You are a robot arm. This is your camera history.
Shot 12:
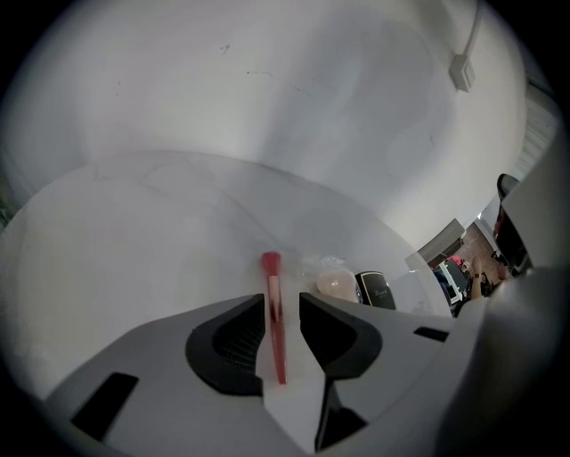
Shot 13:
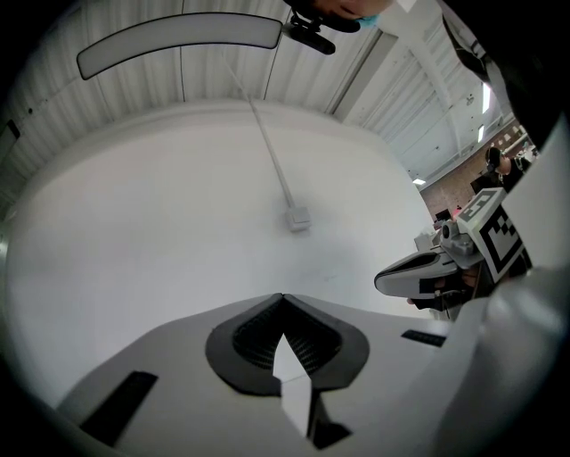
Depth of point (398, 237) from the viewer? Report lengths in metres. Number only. 0.753
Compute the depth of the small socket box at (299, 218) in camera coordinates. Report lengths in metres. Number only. 0.518
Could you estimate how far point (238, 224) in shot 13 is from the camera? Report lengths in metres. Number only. 0.490
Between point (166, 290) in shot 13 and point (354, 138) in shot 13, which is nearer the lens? point (166, 290) in shot 13
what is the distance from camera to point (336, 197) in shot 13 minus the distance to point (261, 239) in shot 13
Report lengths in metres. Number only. 0.195
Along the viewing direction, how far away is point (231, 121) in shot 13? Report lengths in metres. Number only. 0.720
